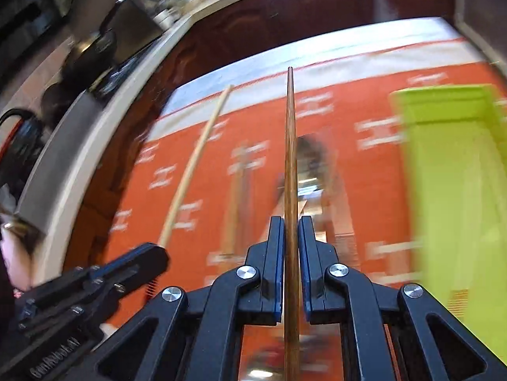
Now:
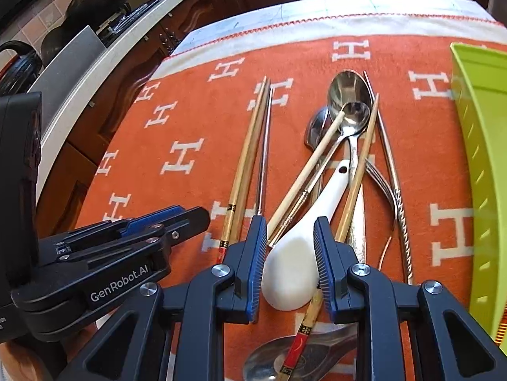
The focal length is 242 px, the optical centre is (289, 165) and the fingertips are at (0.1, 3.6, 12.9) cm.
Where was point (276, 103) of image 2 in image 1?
[256, 165]
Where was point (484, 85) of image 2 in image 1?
[434, 118]
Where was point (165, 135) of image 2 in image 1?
[169, 196]
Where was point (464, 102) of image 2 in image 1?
[411, 144]
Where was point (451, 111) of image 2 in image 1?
[400, 155]
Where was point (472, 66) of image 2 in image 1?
[420, 106]
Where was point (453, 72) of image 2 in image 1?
[402, 116]
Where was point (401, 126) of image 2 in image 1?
[355, 177]
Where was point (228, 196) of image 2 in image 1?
[225, 247]
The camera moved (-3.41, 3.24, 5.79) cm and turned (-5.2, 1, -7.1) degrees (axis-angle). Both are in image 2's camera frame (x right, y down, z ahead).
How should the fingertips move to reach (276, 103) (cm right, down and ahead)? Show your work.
Match in image 1: (256, 165)
Lens distortion: small
Corrected for the turn = (256, 165) rotated by (5.2, -1, 7.1) degrees = (253, 139)
Parallax in y = 139 - 103 = 36 px
Pixels from centre = 139 - 165 = -26 px
Depth = (focal length · move down - pixels from centre · move ahead) / parallax = (242 · 3.24 - (-26) · 5.79) / 36 = (784.08 - (-150.54)) / 36 = 934.62 / 36 = 26.0 cm
Right of the camera = (x - centre x) · depth / focal length = (276 - 289) · 26.0 / 242 = -1.4 cm
Down from the camera = (y - centre y) · depth / focal length = (103 - 165) · 26.0 / 242 = -6.7 cm
From the fingertips = (right, down, depth) - fingertips = (-1.4, -6.7, 26.0) - (0.1, 3.6, 12.9) = (-1.5, -10.3, 13.1) cm
Between the fingers? no
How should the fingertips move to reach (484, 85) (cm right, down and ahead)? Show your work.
Match in image 1: (434, 118)
Lens distortion: too large to triangulate
Estimated depth ≈ 18.3 cm
Right of the camera ≈ 20.8 cm
Down from the camera ≈ -8.5 cm
From the fingertips = (right, down, depth) - fingertips = (20.8, -8.5, 18.3) - (0.1, 3.6, 12.9) = (20.7, -12.1, 5.4) cm
Between the fingers? no
